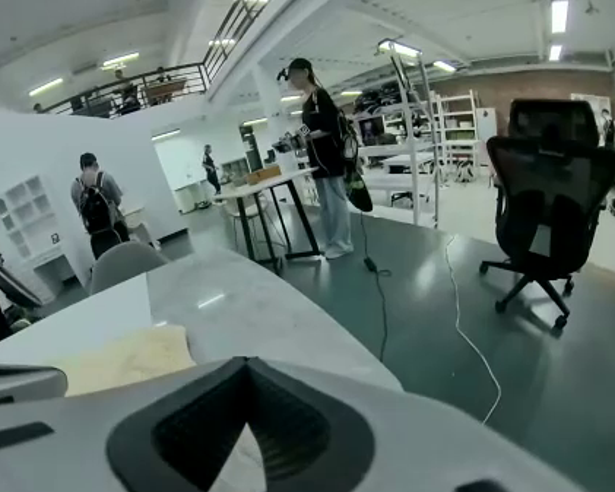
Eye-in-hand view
Measure the spot at (203, 269) to the spot at (48, 202), straight line. In metres, please. Answer in JSON.
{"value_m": 3.83}
Camera distance of the spot at (400, 228)? In metres, please. Answer in JSON.
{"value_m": 2.31}
Can you tell if the spot at (133, 183) is more than 1 m away from the camera? Answer in JSON.
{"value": true}
What's the depth to the spot at (405, 219)? In metres, please. Answer in JSON.
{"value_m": 2.58}
